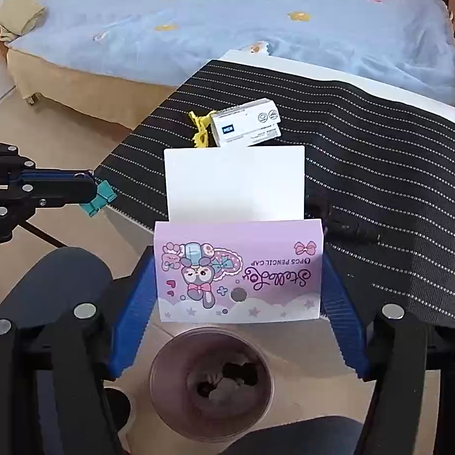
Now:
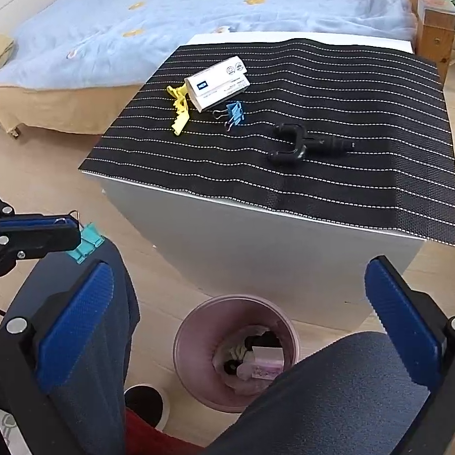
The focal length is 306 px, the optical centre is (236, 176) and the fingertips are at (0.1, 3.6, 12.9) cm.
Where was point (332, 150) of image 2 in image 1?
[356, 237]
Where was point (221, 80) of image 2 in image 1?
[250, 127]
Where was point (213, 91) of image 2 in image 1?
[238, 137]
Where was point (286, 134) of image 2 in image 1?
[311, 208]
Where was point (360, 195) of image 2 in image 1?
[373, 295]
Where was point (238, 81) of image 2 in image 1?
[268, 129]
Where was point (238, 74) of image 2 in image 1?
[271, 122]
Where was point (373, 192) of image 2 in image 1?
[387, 293]
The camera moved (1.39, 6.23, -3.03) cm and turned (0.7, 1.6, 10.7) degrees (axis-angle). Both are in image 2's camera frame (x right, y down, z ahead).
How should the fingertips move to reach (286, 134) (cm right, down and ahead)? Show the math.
Same point in image 1: (311, 208)
Lens distortion: small
With the camera's turn undone = (311, 208) rotated by (-0.7, -1.6, -10.7) degrees = (307, 198)
Shift in y = 198 − 134 = 64 px
Pixels from centre = 198 − 176 = 22 px
Depth = (focal length × move down − pixels from centre × move ahead) ÷ shift = (306 × 6.23 − 22 × (-3.03)) ÷ 64 = (1906.38 − (-66.66)) ÷ 64 = 1973.04 ÷ 64 = 30.8 cm
Right of the camera = (x − centre x) × depth ÷ focal length = (286 − 236) × 30.8 ÷ 306 = 5.0 cm
Down from the camera = (y − centre y) × depth ÷ focal length = (134 − 176) × 30.8 ÷ 306 = -4.2 cm
Offset = (right, down, depth) − fingertips = (5.0, -4.2, 30.8) − (0.1, 3.6, 12.9) = (4.9, -7.8, 17.9) cm
Would the fingertips close on that exact spot? no
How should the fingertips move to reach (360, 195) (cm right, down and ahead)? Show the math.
Same point in image 1: (373, 295)
Lens distortion: too large to triangulate
Estimated depth ≈ 25.2 cm
Right of the camera ≈ 10.9 cm
Down from the camera ≈ 1.6 cm
Offset = (right, down, depth) − fingertips = (10.9, 1.6, 25.2) − (0.1, 3.6, 12.9) = (10.8, -2.0, 12.3) cm
Would the fingertips close on that exact spot? no
